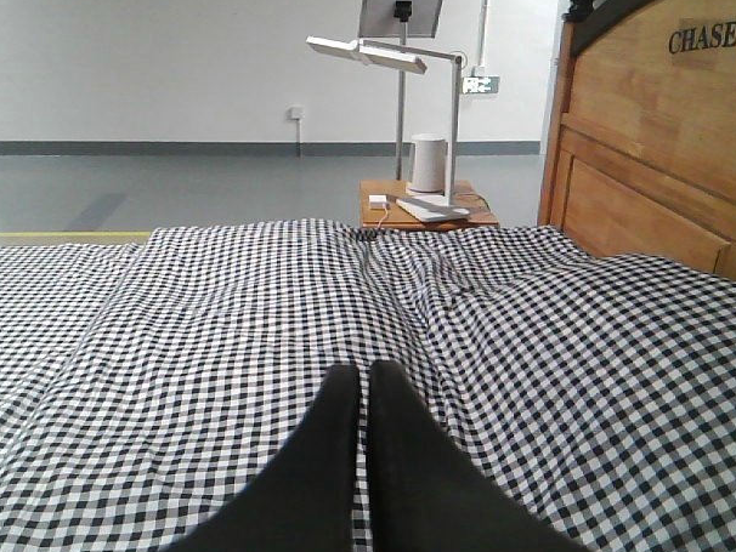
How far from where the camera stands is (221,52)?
13.674ft

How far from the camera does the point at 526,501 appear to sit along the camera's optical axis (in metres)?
0.67

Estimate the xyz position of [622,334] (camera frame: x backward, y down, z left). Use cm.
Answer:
(-76.4, 7.3, -32.0)

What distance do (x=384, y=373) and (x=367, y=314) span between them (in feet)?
2.88

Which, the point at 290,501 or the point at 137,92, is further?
the point at 137,92

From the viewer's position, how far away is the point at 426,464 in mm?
81

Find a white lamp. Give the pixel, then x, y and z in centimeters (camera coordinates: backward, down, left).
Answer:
(375, 52), at (-146.9, -55.1, -2.1)

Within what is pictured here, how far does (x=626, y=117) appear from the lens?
3.809 feet

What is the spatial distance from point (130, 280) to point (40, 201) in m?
2.69

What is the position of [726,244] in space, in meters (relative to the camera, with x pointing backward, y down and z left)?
(-0.897, -0.047, -0.529)

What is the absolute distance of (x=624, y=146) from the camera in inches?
45.79

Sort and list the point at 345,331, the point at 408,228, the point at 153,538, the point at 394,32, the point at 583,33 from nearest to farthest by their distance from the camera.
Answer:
1. the point at 153,538
2. the point at 345,331
3. the point at 583,33
4. the point at 408,228
5. the point at 394,32

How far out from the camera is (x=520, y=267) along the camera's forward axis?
1.30 metres

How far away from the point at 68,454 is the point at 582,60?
4.103 feet

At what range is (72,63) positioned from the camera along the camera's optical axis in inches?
161.04

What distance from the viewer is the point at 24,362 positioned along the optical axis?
1.00 m

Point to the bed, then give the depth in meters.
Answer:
(219, 301), 1.045 meters

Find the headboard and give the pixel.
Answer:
(655, 155)

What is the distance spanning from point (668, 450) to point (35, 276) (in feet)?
4.13

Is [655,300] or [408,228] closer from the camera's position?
[655,300]
